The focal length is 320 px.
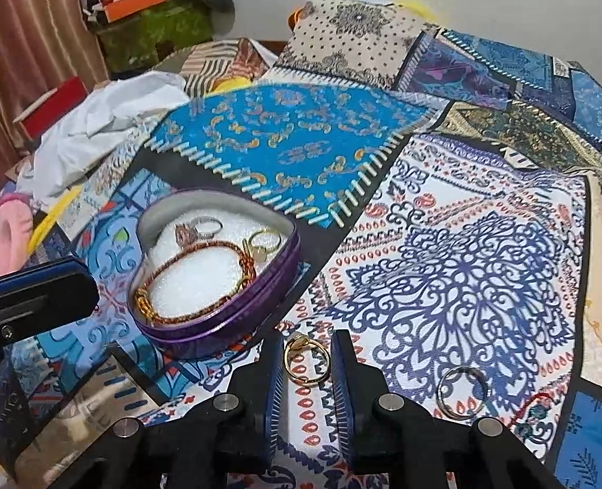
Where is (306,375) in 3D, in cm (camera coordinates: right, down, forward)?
(0.2, 5.1, 12.0)

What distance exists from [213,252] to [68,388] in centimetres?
12.6

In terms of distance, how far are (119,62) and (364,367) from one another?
1801 mm

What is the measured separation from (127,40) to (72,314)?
162.0 cm

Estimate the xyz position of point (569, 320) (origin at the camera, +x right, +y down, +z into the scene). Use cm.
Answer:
(14.0, 3.7, 12.2)

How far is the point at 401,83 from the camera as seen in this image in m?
0.461

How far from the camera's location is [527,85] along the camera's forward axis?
46.3cm

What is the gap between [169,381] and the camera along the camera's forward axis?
0.491 ft

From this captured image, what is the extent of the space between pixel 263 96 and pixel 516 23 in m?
1.275

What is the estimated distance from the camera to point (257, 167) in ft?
0.836

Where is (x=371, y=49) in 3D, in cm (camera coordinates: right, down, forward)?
(11.6, -32.3, 45.9)

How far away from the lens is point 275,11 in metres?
1.271

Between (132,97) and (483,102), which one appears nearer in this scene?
(483,102)

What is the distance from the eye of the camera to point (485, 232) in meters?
0.160

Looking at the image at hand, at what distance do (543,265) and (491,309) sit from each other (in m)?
0.047

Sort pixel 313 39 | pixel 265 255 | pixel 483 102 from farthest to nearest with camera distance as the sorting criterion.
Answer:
pixel 313 39 → pixel 483 102 → pixel 265 255

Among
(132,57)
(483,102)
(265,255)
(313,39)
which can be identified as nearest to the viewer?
(265,255)

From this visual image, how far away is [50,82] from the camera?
1.125 m

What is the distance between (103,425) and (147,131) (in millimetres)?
276

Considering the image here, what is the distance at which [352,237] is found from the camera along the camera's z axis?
0.211m

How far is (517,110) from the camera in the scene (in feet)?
1.084

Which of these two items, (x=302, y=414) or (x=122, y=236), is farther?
(x=122, y=236)

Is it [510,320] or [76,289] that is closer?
[76,289]
